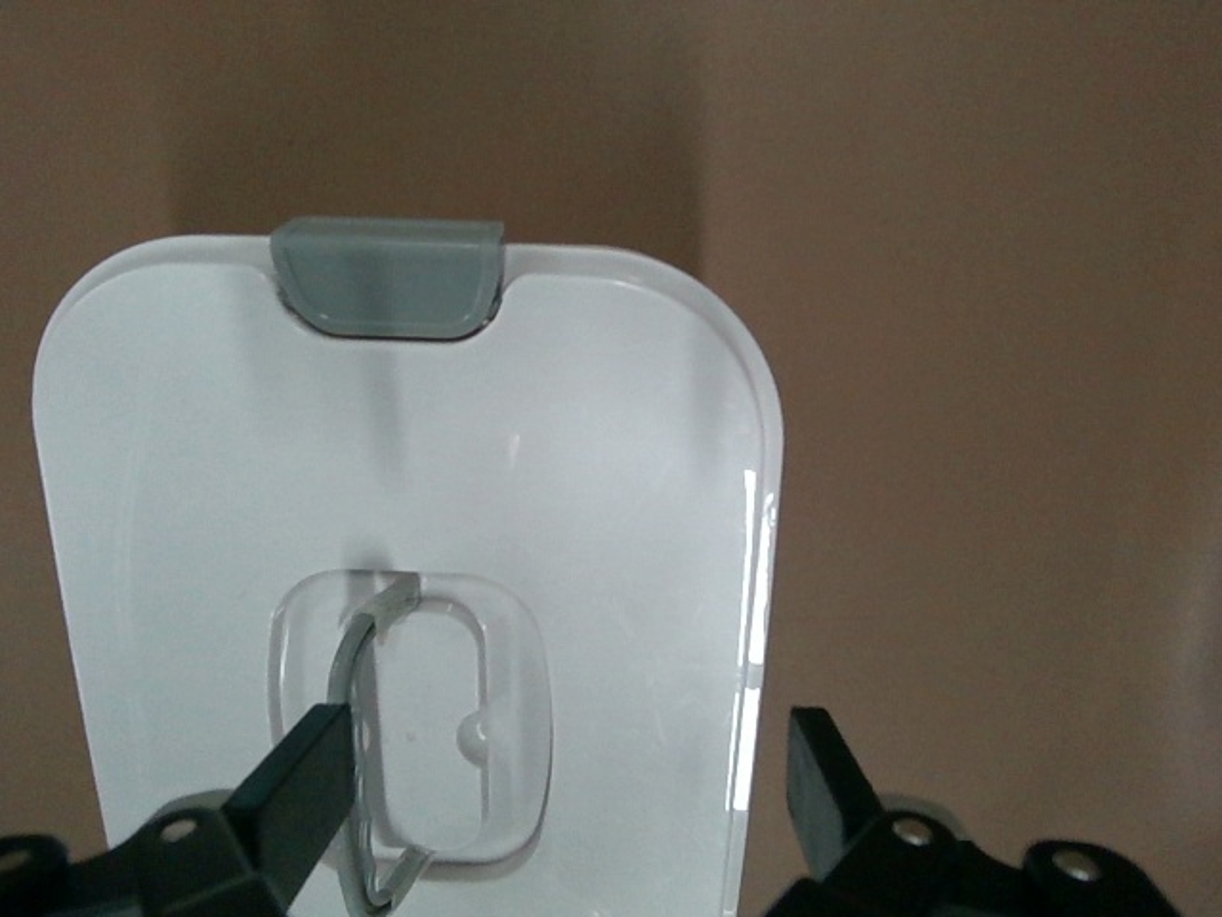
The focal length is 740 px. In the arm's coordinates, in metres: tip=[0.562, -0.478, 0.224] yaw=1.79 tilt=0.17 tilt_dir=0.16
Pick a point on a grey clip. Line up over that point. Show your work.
Grey clip: pixel (388, 274)
Where the gripper would land: (587, 595)
Offset right in the picture: about -0.052 m
Offset up in the picture: about 0.103 m
Picture right, in the arm's axes = (cos(yaw), sin(yaw)) = (cos(1.79), sin(1.79)) = (-0.217, 0.976)
Picture up, in the arm's axes = (-sin(yaw), cos(yaw)) = (-0.976, -0.217)
Move = offset right * picture right + offset up * picture up = -0.052 * (-0.217, 0.976) + 0.103 * (-0.976, -0.217) = (-0.089, -0.073) m
New position = tip + move = (0.562, -0.478) + (-0.089, -0.073) = (0.473, -0.551) m
Distance to move = sqrt((-0.089)^2 + (-0.073)^2) = 0.115 m
Already lined up (within 0.02 m)? 0.115 >= 0.02, so no
